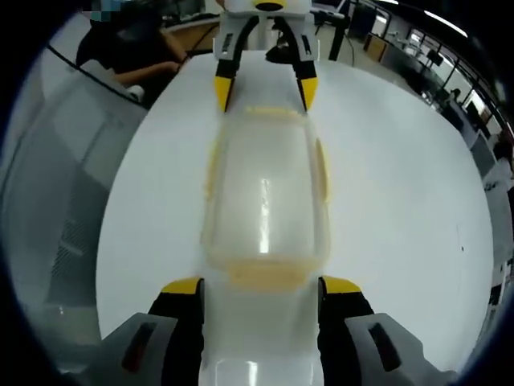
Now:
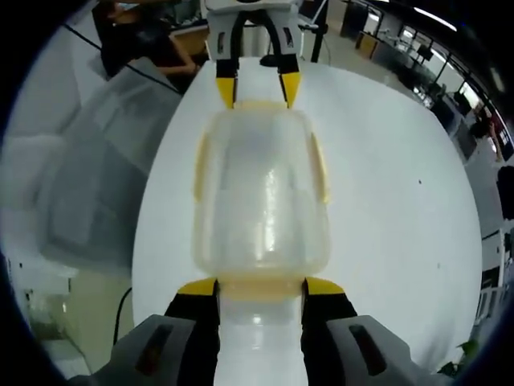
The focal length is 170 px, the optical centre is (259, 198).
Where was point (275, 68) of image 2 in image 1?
[289, 69]
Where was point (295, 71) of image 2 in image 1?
moved
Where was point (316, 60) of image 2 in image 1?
[335, 58]
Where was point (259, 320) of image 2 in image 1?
out of view
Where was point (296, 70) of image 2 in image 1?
moved
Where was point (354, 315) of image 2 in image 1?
on the gripper
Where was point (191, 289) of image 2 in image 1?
on the gripper
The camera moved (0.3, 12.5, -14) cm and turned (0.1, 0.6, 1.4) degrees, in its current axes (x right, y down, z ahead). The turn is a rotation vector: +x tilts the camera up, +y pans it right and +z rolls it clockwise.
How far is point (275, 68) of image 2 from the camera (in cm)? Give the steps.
In image 1: (289, 69)
Lens distortion: too large to triangulate
Estimated depth ≈ 41.6 cm
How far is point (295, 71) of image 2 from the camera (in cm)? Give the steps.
In image 1: it moved, so can't triangulate
Estimated depth ≈ 13.8 cm
